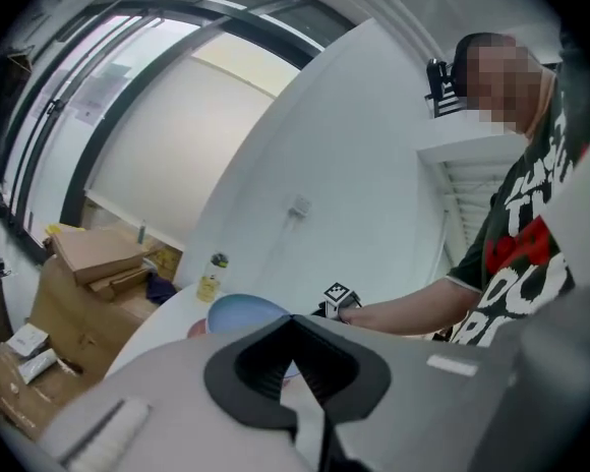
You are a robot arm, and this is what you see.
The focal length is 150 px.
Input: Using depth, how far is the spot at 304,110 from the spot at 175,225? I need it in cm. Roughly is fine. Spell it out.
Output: ninety-four centimetres
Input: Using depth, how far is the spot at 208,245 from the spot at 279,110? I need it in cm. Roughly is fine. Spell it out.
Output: sixty-nine centimetres
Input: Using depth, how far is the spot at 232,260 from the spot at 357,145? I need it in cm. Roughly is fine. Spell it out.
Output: ninety-five centimetres
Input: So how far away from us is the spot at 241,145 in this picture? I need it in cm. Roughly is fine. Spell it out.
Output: fifty-seven centimetres
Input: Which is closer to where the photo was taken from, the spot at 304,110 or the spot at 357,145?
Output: the spot at 304,110
